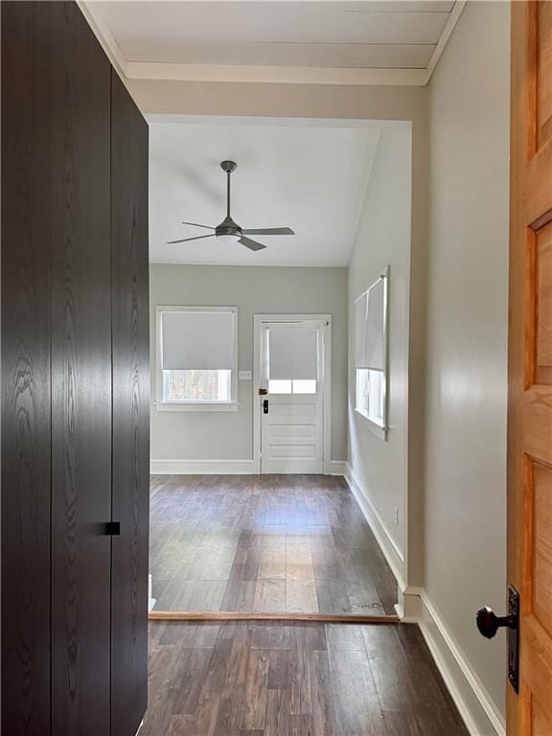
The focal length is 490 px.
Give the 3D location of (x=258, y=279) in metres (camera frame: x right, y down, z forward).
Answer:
(-0.23, -1.16, 6.39)

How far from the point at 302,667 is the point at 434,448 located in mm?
1188

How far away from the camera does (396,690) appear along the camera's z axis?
207 cm

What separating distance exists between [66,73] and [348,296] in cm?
535

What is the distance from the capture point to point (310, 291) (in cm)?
638

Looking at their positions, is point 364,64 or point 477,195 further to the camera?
point 364,64

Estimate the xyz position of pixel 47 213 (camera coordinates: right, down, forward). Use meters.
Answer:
(-0.49, -0.33, 1.05)

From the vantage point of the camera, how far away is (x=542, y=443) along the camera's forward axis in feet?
2.61

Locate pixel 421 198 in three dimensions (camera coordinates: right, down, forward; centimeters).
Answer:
(78, -91, 264)

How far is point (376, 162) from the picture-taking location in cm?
421

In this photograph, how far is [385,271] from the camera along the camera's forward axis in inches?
140

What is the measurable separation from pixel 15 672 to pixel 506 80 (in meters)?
2.14

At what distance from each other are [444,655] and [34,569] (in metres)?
1.93

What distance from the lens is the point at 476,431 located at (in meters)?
1.90

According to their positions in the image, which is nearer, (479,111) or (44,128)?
(44,128)

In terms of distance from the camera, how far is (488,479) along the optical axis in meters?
1.78

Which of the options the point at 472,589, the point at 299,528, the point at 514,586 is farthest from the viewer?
the point at 299,528

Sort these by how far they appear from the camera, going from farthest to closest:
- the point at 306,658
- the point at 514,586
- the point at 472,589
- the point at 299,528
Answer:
the point at 299,528
the point at 306,658
the point at 472,589
the point at 514,586

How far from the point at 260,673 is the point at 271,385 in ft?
14.4

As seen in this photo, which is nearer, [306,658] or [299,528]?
[306,658]

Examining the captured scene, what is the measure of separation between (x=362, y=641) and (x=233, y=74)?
2938 mm

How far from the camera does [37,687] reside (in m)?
1.01

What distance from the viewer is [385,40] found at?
230 cm
